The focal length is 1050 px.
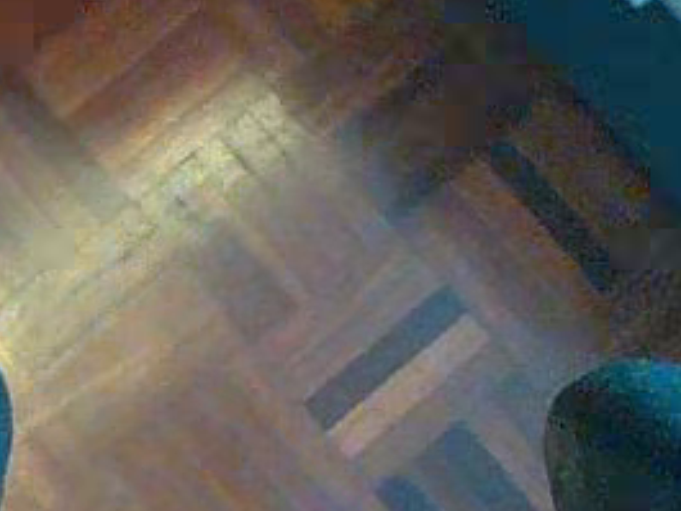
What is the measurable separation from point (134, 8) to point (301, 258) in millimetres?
200

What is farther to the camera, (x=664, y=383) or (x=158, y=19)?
(x=158, y=19)

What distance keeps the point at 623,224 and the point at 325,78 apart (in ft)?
0.714

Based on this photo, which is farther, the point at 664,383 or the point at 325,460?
the point at 325,460

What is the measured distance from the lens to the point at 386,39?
71.7cm

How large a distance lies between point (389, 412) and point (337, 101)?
20.7 cm

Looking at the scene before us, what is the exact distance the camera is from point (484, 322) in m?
0.694

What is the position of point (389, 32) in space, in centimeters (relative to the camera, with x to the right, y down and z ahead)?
(3.0, -14.6, 71.8)

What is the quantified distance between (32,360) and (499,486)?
0.310 meters

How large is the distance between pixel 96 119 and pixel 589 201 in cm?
32.8

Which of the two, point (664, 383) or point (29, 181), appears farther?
point (29, 181)

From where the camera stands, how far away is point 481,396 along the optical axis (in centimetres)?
68.5

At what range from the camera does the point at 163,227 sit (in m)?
0.677

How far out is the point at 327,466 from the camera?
0.665 m

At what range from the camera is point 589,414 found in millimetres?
100

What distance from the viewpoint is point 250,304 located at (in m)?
0.677

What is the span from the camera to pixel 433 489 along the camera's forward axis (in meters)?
0.670

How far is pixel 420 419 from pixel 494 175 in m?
0.168

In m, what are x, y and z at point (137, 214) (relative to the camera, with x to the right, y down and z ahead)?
(-0.133, -0.026, 0.676)

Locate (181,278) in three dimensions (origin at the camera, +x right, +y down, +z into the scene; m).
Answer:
(-0.104, 0.016, 0.673)

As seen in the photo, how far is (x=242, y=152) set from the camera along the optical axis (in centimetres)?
69.2
